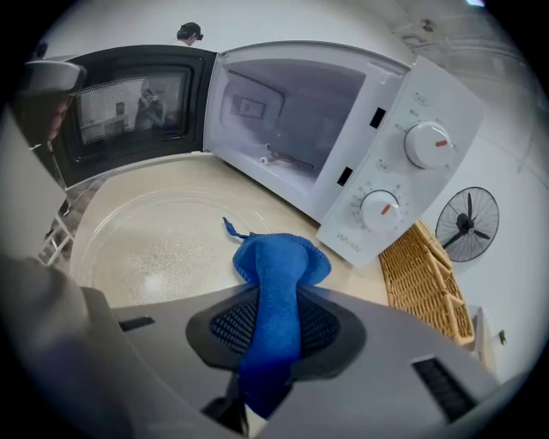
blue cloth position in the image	<279, 287>
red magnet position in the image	no red magnet visible
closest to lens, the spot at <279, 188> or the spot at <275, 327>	the spot at <275, 327>
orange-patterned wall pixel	no orange-patterned wall visible
